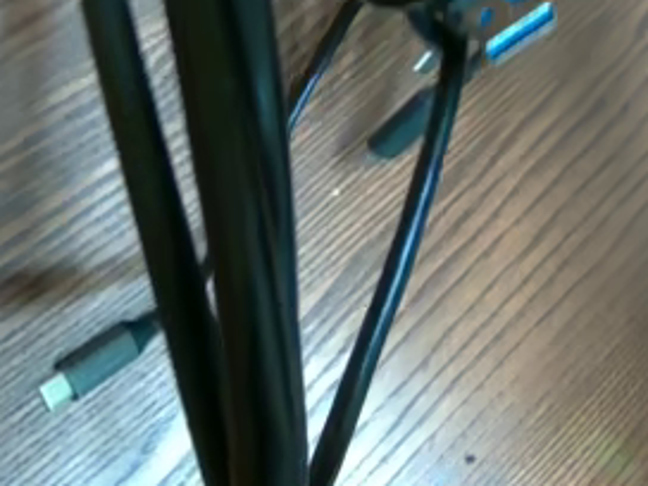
Of point (384, 129) and point (589, 418), the one sitting further away is point (589, 418).
Weighing point (503, 108) against point (36, 165) for camera distance, the nearer is point (36, 165).
Measured from the camera, point (84, 86) is 8 inches away.
Point (70, 403) appears at a camera distance of 9 inches.
Along the camera's viewing axis, point (98, 260) is 9 inches out.
